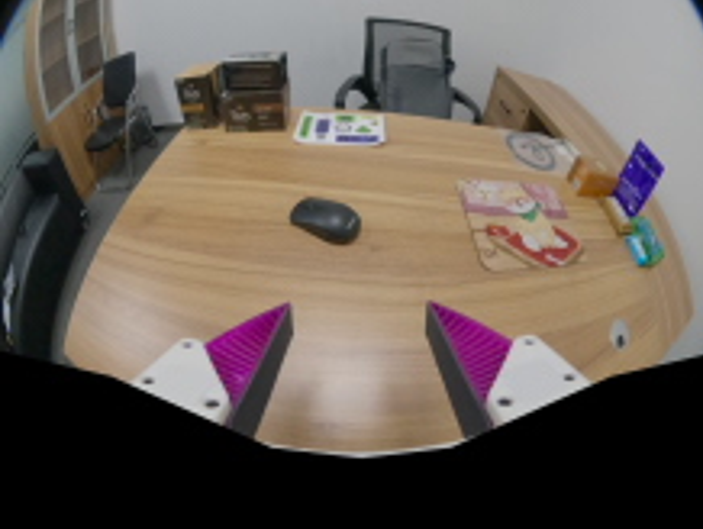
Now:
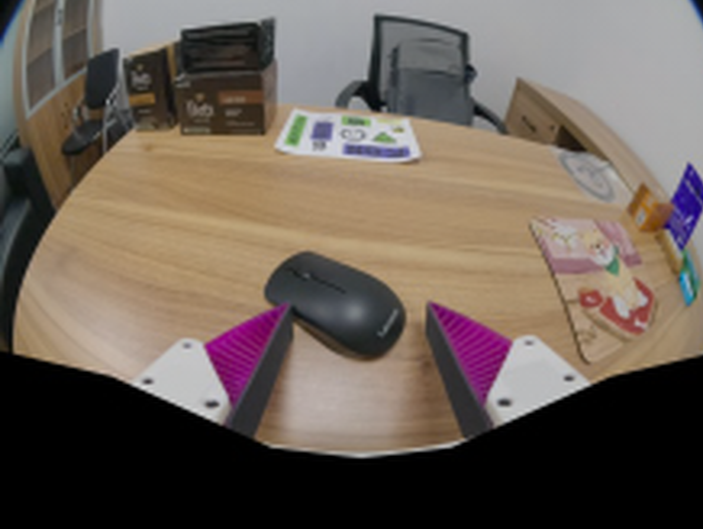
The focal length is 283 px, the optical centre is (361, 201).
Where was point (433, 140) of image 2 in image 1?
[398, 129]
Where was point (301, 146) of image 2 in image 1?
[309, 137]
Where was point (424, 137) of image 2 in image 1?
[391, 127]
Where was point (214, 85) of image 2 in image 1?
[249, 99]
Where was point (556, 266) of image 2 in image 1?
[470, 208]
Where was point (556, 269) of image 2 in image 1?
[469, 209]
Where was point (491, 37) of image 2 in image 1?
[476, 28]
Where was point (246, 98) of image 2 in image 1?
[271, 107]
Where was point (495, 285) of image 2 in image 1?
[420, 214]
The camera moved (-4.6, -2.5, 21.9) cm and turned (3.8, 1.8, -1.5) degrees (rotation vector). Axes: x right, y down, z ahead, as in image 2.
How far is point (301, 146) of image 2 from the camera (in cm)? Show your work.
In image 1: (309, 137)
Lens distortion: small
Corrected for the turn = (309, 137) rotated by (-3.8, -1.8, 1.5) degrees = (302, 155)
Shift in y = 155 - 146 = 9 px, too small to triangulate
Depth by eye: about 37.6 cm
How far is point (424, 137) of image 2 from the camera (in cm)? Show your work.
In image 1: (391, 127)
Lens distortion: small
Corrected for the turn = (391, 127) rotated by (-3.8, -1.8, 1.5) degrees = (383, 148)
Shift in x = 383 - 424 = -41 px
Pixels from centre = 383 - 361 = 22 px
Depth = (focal length * move right - pixels from centre * move ahead) / shift = (283 * (-4.6) - 22 * 21.9) / (-41) = (-1301.8 - 481.8) / (-41) = -1783.6 / (-41) = 43.5 cm
